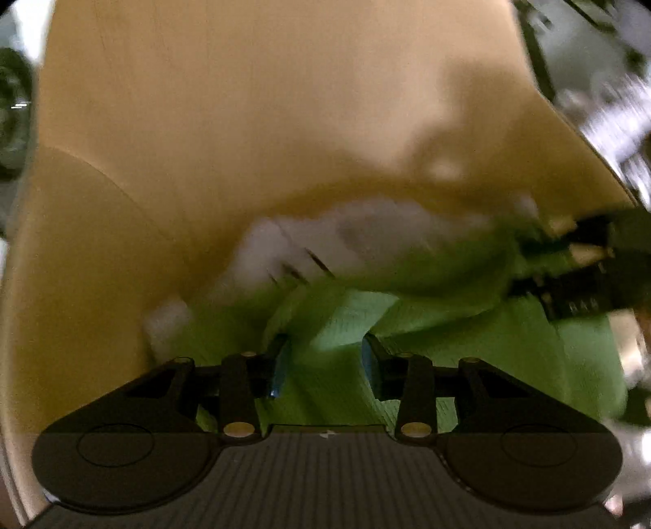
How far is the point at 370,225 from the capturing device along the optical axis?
25.2cm

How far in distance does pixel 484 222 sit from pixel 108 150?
332 mm

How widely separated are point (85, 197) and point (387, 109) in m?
0.289

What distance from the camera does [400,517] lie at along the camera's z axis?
36 mm

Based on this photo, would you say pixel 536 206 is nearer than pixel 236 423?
No

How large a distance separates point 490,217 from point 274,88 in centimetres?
25.0

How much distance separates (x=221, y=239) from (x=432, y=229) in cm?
18.8

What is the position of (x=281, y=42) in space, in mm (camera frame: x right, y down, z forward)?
(-39, -188, 200)

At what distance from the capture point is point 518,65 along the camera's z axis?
247 millimetres

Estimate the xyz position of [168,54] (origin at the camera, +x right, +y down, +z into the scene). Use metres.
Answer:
(-0.117, -0.156, 0.157)

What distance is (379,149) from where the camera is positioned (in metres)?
0.319

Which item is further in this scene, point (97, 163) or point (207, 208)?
point (207, 208)

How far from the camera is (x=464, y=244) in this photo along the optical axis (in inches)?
9.55

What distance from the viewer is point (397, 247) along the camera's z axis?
235mm

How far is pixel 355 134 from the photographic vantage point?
0.297m

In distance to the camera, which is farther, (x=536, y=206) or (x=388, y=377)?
(x=536, y=206)

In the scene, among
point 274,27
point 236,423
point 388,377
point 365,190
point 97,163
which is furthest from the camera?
point 365,190

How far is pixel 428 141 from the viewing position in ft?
1.059

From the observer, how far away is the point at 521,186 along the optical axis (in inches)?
11.92

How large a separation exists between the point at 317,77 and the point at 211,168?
128 mm

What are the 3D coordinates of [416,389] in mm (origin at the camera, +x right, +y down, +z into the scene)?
(25, 34, 75)

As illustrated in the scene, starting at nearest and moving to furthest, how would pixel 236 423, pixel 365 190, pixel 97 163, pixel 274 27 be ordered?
pixel 236 423
pixel 97 163
pixel 274 27
pixel 365 190

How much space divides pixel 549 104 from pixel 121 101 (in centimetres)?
43.1
